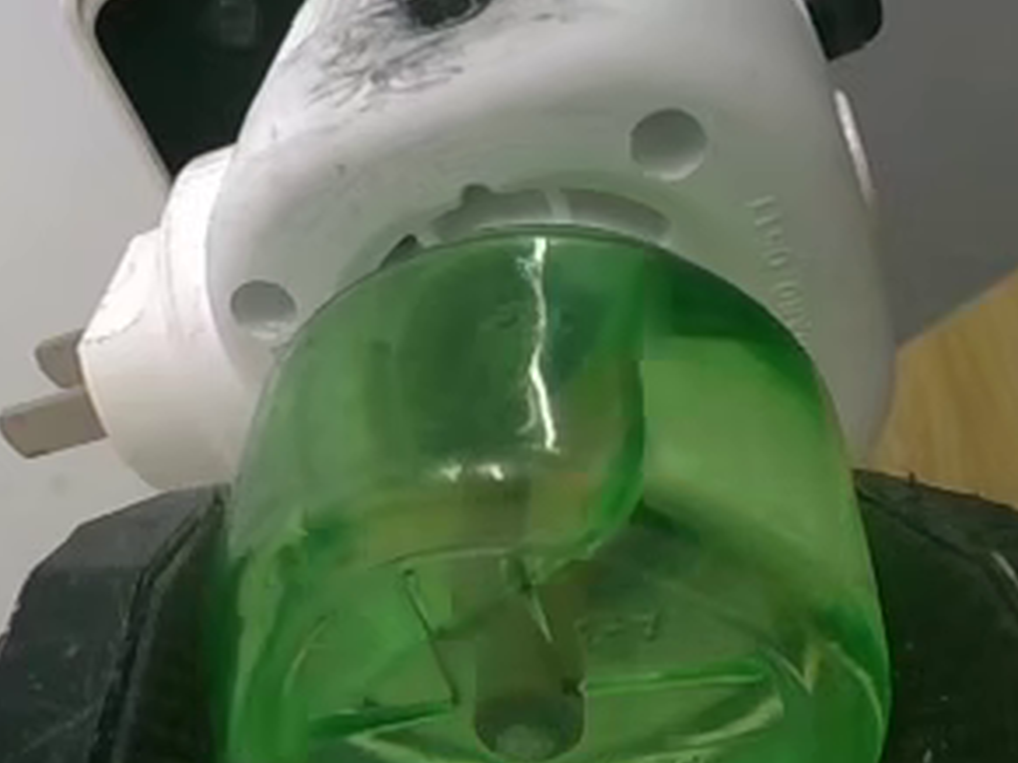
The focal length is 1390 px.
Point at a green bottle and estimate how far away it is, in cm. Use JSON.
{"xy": [547, 652], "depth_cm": 8.3}
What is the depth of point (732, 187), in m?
0.10
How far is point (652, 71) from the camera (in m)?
0.10
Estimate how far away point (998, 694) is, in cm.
7.3
